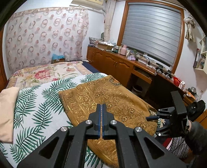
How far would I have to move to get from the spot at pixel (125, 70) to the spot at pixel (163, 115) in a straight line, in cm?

Best guess: 130.1 cm.

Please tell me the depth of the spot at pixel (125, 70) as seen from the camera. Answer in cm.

139.3 cm, roughly.

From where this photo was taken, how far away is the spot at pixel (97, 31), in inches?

Roughly 77.8 in.

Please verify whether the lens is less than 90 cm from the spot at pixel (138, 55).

no

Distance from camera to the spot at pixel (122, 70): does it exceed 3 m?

no

